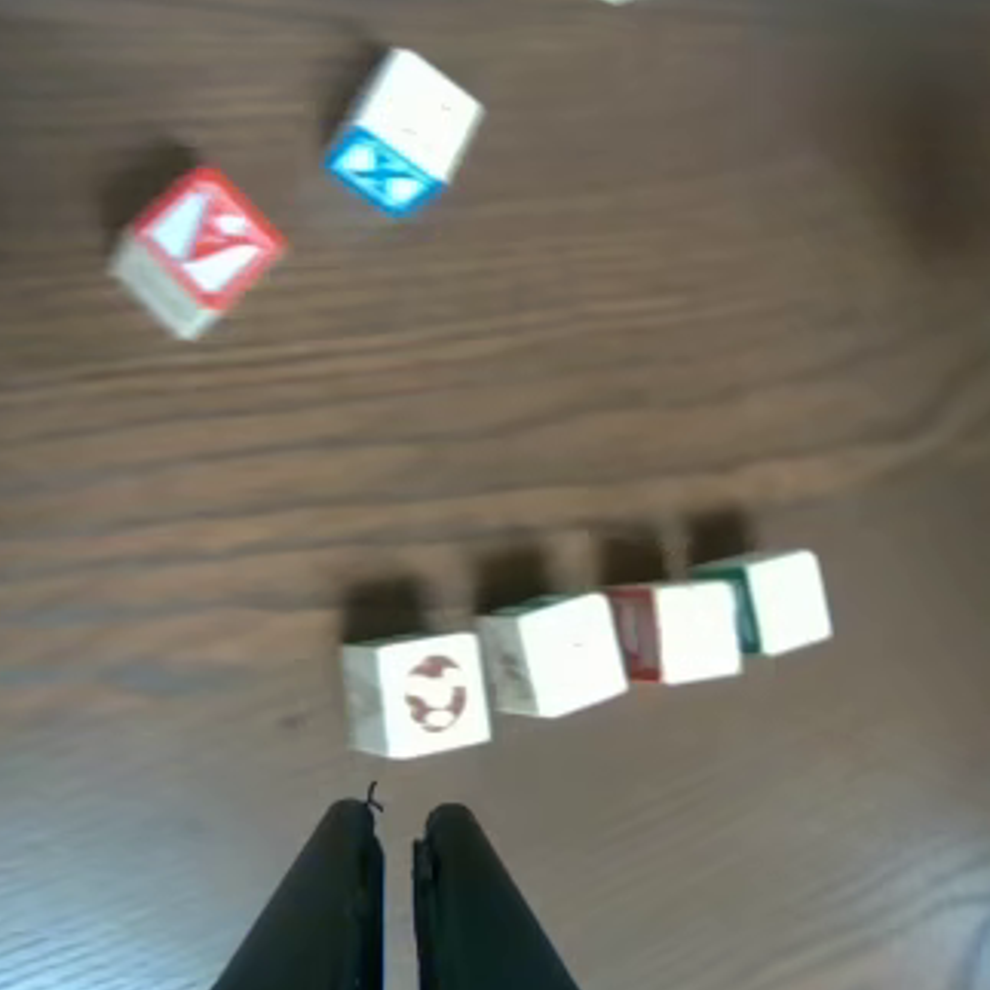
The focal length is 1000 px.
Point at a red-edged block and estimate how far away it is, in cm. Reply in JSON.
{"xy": [203, 243], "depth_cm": 25.8}
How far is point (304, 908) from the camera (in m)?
0.071
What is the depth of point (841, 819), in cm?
36.9
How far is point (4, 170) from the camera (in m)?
0.268
